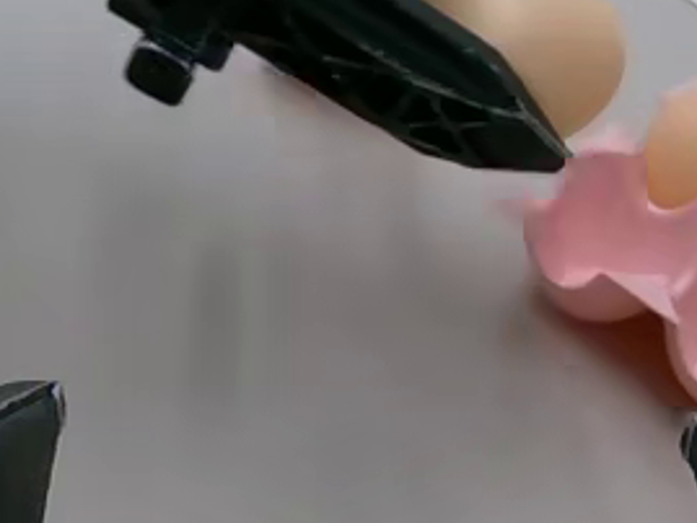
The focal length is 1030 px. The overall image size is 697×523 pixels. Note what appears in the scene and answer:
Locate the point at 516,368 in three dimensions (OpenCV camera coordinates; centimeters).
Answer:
(4.3, 2.8, 26.6)

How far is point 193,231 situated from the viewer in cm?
28.3

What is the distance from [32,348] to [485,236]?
0.133 m

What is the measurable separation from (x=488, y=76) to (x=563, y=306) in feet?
0.251

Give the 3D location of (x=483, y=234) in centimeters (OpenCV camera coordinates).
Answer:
(3.9, -0.7, 30.3)

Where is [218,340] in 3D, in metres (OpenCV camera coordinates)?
(-0.032, 0.020, 0.254)

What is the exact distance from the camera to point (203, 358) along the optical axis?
24.8cm

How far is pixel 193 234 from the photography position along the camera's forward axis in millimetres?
282

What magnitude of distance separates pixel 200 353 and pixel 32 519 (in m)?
0.160

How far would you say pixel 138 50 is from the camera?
234 mm

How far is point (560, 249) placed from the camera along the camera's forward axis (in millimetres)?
285

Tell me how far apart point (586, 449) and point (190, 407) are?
9.7cm

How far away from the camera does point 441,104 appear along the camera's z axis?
0.224 meters

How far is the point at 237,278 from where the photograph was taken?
0.273 meters

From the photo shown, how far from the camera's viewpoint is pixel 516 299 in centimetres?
28.6

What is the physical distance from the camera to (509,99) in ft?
0.732
